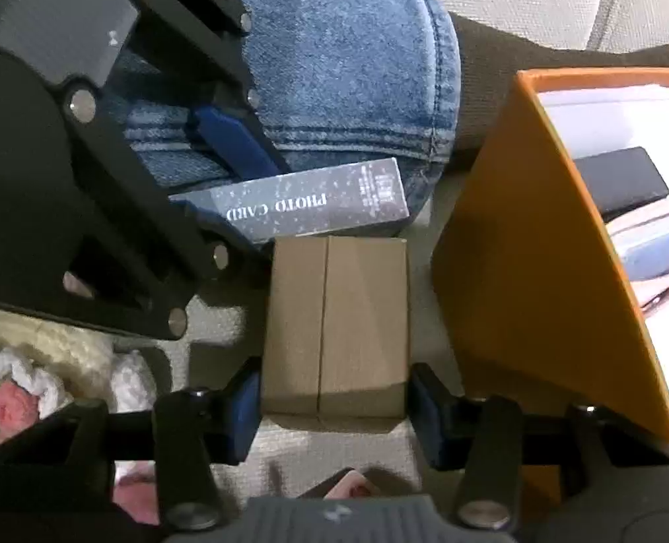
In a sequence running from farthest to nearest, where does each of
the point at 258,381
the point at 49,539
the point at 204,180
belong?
the point at 204,180 → the point at 258,381 → the point at 49,539

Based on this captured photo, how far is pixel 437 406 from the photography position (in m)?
0.100

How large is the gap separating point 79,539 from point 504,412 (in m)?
0.076

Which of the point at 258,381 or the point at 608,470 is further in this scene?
the point at 258,381

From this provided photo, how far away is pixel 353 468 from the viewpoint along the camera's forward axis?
0.585 feet

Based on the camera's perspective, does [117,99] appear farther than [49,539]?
Yes

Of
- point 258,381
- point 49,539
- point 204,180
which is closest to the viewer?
point 49,539

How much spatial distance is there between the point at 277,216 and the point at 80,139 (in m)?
0.082

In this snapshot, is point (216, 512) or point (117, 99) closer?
point (216, 512)

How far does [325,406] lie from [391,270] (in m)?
0.041

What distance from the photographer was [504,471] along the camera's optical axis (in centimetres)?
6.8

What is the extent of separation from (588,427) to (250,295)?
15.1cm

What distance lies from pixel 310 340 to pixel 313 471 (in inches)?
3.03

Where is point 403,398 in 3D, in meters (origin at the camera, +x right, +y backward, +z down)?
(0.017, -0.120, 0.032)

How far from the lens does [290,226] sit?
15.7cm

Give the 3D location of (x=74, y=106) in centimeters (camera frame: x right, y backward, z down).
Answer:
(-4.7, -7.7, -2.9)

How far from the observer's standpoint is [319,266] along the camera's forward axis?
137mm

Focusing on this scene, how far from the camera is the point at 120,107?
13.4 cm

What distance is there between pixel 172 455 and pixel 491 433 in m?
0.054

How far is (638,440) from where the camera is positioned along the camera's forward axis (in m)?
0.069

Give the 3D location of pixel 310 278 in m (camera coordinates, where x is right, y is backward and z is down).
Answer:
(-0.007, -0.135, 0.002)

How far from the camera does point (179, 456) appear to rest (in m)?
0.072

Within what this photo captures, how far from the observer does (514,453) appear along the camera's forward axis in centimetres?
7.3
